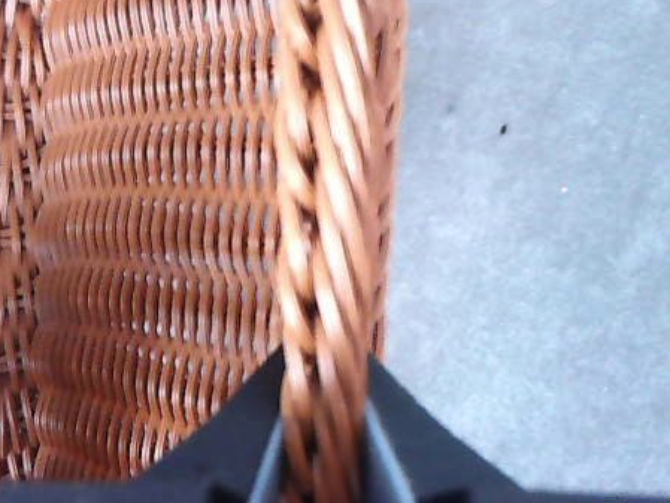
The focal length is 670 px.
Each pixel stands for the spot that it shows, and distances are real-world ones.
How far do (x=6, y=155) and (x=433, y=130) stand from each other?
0.541ft

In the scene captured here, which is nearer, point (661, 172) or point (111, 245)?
point (111, 245)

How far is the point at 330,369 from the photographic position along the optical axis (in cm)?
9.2

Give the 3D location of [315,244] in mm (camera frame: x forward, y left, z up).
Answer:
(94, 3, 1)

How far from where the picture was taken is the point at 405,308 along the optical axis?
0.921ft

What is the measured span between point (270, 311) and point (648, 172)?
166 mm

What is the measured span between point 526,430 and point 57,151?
0.197m

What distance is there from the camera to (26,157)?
232 mm

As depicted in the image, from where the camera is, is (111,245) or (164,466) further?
(111,245)

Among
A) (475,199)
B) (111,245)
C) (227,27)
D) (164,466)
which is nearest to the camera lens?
(164,466)

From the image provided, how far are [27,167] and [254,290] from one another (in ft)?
0.383

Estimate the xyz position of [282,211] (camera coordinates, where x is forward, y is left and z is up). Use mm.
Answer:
(95, 7, 6)

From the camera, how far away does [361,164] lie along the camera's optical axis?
0.093 metres

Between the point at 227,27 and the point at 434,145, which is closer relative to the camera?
the point at 227,27

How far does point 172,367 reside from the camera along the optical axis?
0.602ft

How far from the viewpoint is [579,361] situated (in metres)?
0.254

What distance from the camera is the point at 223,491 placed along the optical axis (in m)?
0.065

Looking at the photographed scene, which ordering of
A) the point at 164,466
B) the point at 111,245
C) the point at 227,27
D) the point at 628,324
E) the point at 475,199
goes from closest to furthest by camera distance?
1. the point at 164,466
2. the point at 227,27
3. the point at 111,245
4. the point at 628,324
5. the point at 475,199

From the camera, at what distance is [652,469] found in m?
0.242

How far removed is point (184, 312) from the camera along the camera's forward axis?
0.182 m

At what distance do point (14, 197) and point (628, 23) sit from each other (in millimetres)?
237

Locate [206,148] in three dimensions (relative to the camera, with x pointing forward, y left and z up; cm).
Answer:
(17.7, 3.4, 2.7)

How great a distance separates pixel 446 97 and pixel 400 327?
0.099 meters
